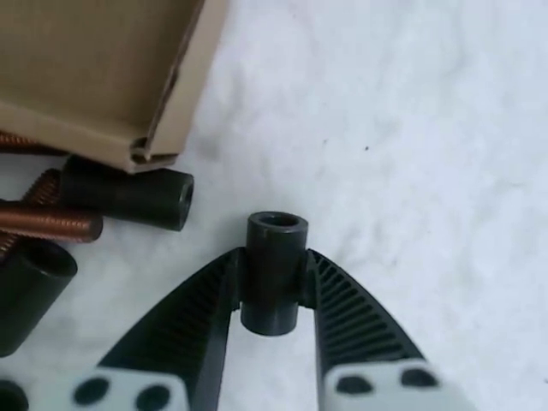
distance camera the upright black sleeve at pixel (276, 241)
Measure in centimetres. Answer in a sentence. The distance from the camera to the upright black sleeve at pixel (276, 241) is 11.1 cm.
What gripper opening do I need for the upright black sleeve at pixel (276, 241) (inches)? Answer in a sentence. The upright black sleeve at pixel (276, 241) is roughly 0.7 in across.
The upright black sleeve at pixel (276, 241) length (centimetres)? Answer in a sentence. Lengthwise, the upright black sleeve at pixel (276, 241) comes in at around 3.8 cm.
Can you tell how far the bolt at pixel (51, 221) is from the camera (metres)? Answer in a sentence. The bolt at pixel (51, 221) lies at roughly 0.107 m from the camera.
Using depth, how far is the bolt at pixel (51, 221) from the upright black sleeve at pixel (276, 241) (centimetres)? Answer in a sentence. The Euclidean distance from the bolt at pixel (51, 221) to the upright black sleeve at pixel (276, 241) measures 6.2 cm.
